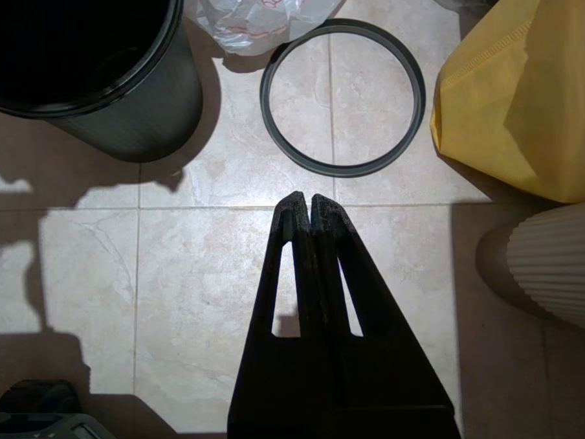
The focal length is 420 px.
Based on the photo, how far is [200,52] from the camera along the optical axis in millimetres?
672

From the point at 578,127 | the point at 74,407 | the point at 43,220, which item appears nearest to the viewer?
the point at 578,127

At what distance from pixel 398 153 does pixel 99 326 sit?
527 millimetres

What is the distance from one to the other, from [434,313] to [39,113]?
1.860 feet

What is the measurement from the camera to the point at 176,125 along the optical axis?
0.567 m

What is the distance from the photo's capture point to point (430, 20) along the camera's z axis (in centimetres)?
67.9

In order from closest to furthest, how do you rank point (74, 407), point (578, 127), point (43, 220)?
point (578, 127) → point (74, 407) → point (43, 220)

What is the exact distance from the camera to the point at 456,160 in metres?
0.658

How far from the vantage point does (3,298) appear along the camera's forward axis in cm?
61.7

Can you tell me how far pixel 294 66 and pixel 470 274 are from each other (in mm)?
424

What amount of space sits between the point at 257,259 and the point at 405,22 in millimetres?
448

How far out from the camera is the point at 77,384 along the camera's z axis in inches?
23.75

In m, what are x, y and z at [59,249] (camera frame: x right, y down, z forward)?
(-0.361, 0.046, 0.629)

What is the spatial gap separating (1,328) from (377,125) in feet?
2.156

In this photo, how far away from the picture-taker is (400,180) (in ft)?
2.145

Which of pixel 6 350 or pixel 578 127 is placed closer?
pixel 578 127

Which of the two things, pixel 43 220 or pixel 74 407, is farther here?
pixel 43 220

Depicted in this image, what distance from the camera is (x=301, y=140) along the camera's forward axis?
0.656 m

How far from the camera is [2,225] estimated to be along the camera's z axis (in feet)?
2.072

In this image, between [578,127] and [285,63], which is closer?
[578,127]

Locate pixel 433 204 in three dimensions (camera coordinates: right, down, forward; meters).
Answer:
(0.215, -0.023, 0.651)

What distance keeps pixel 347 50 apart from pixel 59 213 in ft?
1.721

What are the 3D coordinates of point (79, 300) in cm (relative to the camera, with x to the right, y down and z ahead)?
(-32.5, 12.3, 62.0)
